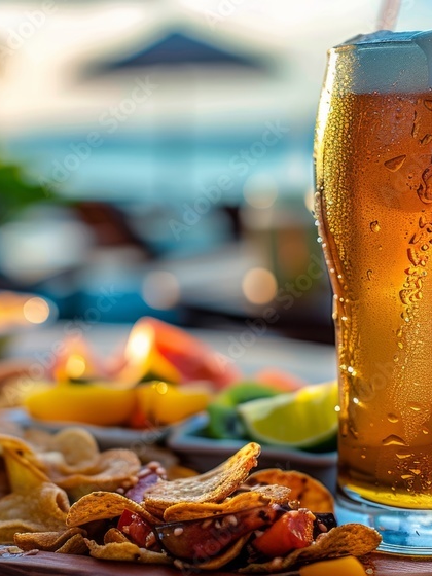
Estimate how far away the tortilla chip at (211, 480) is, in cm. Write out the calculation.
Opposite edges: (142, 503), (260, 452)
True size: about 4.4 cm
Size in pixels = sqrt((260 - 142)^2 + (503 - 452)^2) = 129 px
Focal length: about 1370 px
Depth = focal length * true size / size in pixels = 1370 * 4.4 / 129 = 46.7 cm
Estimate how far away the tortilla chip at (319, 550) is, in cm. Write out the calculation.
Opposite edges: (240, 568), (380, 543)
True size: about 4.6 cm
Size in pixels = sqrt((380 - 240)^2 + (568 - 543)^2) = 142 px
Depth = focal length * true size / size in pixels = 1370 * 4.6 / 142 = 44.4 cm
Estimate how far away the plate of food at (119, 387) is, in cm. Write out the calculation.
Opposite edges: (25, 415), (236, 370)
True size: about 9.7 cm
Size in pixels = sqrt((236 - 25)^2 + (415 - 370)^2) = 216 px
Depth = focal length * true size / size in pixels = 1370 * 9.7 / 216 = 61.5 cm
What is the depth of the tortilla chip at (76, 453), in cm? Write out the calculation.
Opposite edges: (51, 446), (98, 446)
True size: about 1.9 cm
Size in pixels = 98 - 51 = 47 px
Depth = focal length * true size / size in pixels = 1370 * 1.9 / 47 = 55.4 cm
